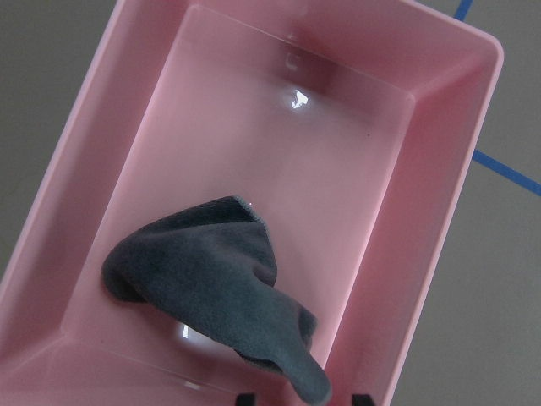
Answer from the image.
In this image, the depth of the spot at pixel <187, 102> is roughly 338 millimeters.
The spot at pixel <109, 385> and the spot at pixel <99, 326> sit about 53 millimeters from each other.
Comparing how far the spot at pixel <109, 385> and the spot at pixel <227, 111> are from the camera, the nearer is the spot at pixel <109, 385>.
In camera coordinates, the spot at pixel <234, 223> has a depth of 323 millimeters.
